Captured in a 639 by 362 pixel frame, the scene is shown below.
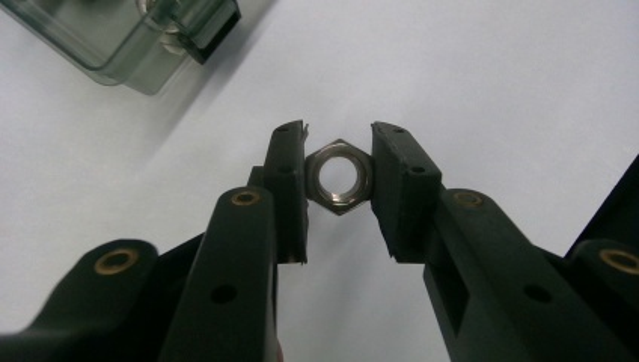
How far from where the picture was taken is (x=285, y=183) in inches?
3.32

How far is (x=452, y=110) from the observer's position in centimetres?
15.1

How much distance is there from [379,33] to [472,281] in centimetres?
12.0

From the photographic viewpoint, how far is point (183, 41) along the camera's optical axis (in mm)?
114

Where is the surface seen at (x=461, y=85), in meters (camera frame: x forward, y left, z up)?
(0.151, -0.066, 0.044)

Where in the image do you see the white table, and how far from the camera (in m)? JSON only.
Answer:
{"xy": [483, 83], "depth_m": 0.152}

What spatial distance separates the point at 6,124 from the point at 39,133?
13 mm

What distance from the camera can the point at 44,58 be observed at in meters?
0.135

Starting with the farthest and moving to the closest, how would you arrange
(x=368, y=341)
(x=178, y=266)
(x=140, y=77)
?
(x=368, y=341) > (x=140, y=77) > (x=178, y=266)

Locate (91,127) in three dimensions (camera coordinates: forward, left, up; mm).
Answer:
(137, 97, 23)

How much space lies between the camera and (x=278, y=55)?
143 millimetres

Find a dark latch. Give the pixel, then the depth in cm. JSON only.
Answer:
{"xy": [207, 29], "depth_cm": 11.6}

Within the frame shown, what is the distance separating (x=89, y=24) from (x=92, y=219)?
0.082 metres

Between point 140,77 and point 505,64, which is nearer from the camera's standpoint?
point 140,77

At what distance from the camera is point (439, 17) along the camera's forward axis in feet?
0.489

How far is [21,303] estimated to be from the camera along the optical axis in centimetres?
13.6

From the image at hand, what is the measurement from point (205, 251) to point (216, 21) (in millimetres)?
91

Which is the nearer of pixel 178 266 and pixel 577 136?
pixel 178 266

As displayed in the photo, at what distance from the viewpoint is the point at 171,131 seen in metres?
0.140
